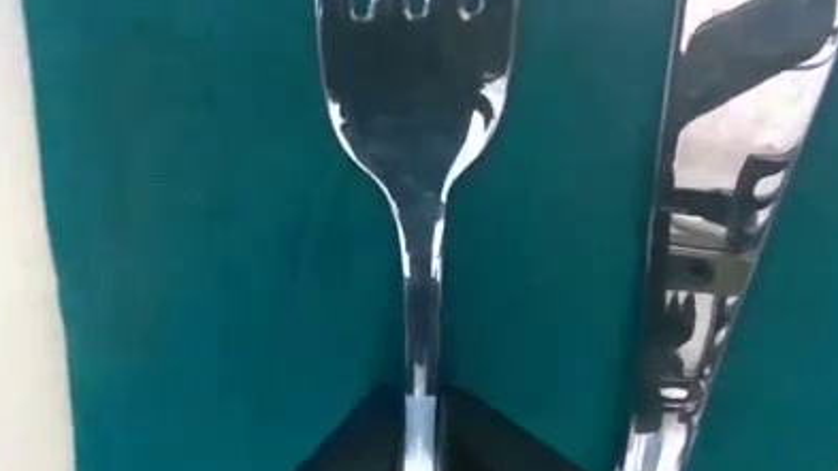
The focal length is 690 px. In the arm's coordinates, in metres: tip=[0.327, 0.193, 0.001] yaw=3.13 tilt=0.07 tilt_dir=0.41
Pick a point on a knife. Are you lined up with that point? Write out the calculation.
Knife: at (728, 171)
Spot straight below the gripper: (418, 405)
Offset right in the image ≈ 0.042 m
Offset up in the image ≈ 0.039 m
Image right, in the arm's axes = (cos(yaw), sin(yaw)) = (cos(3.13), sin(3.13)) = (-1.000, 0.012)
Image up, in the arm's axes = (-sin(yaw), cos(yaw)) = (-0.012, -1.000)
Move = offset right × image right + offset up × image up = 0.042 × (-1.000, 0.012) + 0.039 × (-0.012, -1.000) = (-0.042, -0.038) m
Goal = tip + move = (0.327, 0.193) + (-0.042, -0.038) = (0.285, 0.155) m
Length of the move = √((-0.042)² + (-0.038)²) = 0.057 m
Lined up (within 0.02 m)? 0.057 ≥ 0.02, so no
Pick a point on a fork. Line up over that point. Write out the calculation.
Fork: at (412, 65)
Spot straight below the gripper: (418, 405)
Offset right in the image ≈ -0.003 m
Offset up in the image ≈ 0.053 m
Image right, in the arm's axes = (cos(yaw), sin(yaw)) = (cos(3.13), sin(3.13)) = (-1.000, 0.012)
Image up, in the arm's axes = (-sin(yaw), cos(yaw)) = (-0.012, -1.000)
Move = offset right × image right + offset up × image up = -0.003 × (-1.000, 0.012) + 0.053 × (-0.012, -1.000) = (0.002, -0.053) m
Goal = tip + move = (0.327, 0.193) + (0.002, -0.053) = (0.329, 0.140) m
Length of the move = √(0.002² + (-0.053)²) = 0.053 m
Lined up before the move (within 0.02 m)? 0.053 ≥ 0.02, so no
